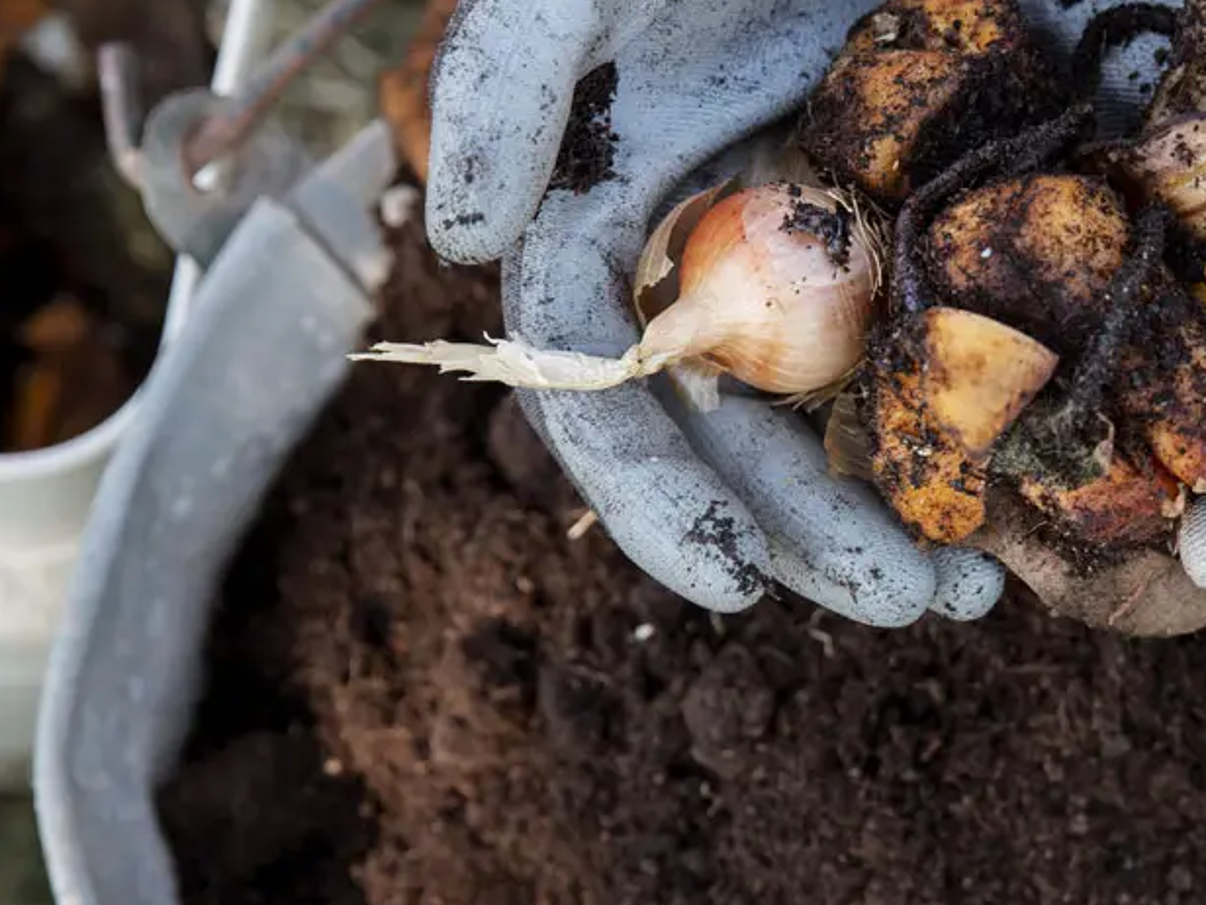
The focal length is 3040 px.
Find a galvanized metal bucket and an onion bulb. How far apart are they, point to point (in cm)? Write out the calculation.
Galvanized metal bucket: pixel (294, 379), depth ≈ 55.8 cm
Onion bulb: pixel (725, 300), depth ≈ 46.4 cm
Difference across the image ≈ 8.9 cm
Depth difference = 55.8 − 46.4 = 9.4 cm
Total distance = √(difference across the image² + depth difference²) = √(8.9² + 9.4²) = 12.9 cm
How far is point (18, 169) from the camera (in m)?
0.693
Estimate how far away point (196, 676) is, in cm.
56.5
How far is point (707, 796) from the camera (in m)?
0.537
